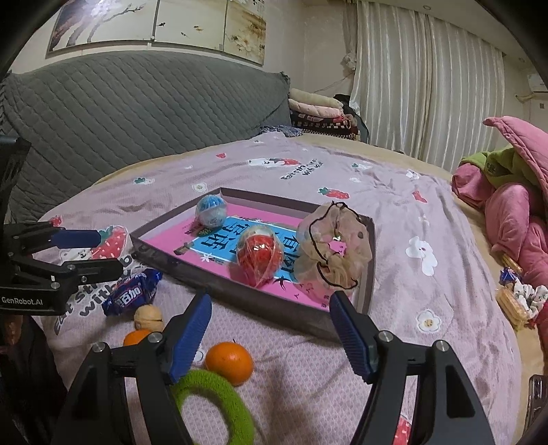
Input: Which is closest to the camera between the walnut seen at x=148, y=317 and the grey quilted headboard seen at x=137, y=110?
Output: walnut
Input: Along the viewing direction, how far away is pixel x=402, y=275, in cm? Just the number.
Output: 23.7
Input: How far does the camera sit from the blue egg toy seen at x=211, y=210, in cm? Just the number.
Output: 28.7
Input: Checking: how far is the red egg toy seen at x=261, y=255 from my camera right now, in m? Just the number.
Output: 0.205
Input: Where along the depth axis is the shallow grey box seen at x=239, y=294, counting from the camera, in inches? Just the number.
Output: 7.5
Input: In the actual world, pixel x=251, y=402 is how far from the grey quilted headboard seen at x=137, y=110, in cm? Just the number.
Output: 97.8
